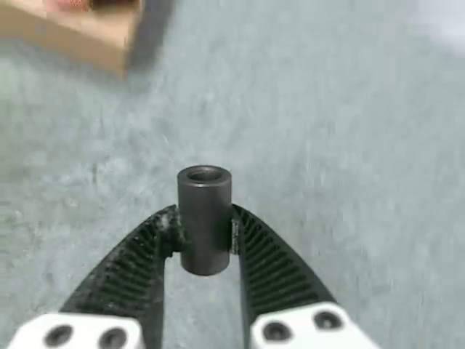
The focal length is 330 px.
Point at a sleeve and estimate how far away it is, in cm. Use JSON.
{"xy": [203, 195], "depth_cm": 10.6}
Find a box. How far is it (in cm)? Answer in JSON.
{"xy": [73, 33], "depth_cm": 22.6}
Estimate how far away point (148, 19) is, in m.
0.286
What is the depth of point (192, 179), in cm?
10.6
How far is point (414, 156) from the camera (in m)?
0.334
